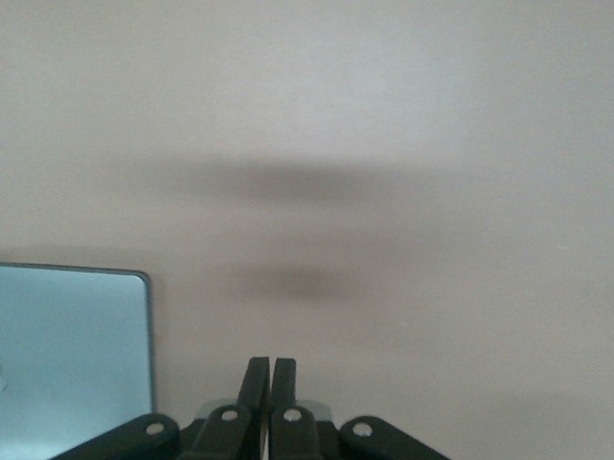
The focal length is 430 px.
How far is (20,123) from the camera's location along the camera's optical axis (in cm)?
34.7

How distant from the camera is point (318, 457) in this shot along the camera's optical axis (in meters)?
0.09

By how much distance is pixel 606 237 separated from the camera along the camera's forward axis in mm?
351

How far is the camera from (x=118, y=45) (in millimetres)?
331

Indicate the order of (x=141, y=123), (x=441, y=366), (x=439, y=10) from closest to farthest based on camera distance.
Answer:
(x=439, y=10), (x=141, y=123), (x=441, y=366)

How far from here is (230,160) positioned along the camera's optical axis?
348 millimetres

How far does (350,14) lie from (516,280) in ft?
0.84

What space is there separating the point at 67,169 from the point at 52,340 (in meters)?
0.16

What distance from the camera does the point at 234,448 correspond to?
103mm

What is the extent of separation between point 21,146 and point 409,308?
1.175ft

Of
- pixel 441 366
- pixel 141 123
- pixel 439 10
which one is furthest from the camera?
pixel 441 366

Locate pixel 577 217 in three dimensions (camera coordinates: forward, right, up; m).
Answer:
(0.348, 0.222, 0.010)

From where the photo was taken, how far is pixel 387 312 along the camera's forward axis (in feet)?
1.22

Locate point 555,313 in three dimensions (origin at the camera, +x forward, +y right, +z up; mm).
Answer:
(367, 216, -73)

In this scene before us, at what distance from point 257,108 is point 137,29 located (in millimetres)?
111

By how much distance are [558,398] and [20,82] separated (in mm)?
540

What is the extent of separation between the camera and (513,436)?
396 millimetres

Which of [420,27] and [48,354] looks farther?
[48,354]

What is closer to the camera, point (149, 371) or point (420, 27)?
point (420, 27)

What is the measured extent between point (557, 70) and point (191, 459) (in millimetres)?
361

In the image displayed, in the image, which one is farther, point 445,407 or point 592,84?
point 445,407

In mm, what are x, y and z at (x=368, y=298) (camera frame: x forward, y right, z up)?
(371, 54, -60)

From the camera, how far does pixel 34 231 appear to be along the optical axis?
0.37 metres
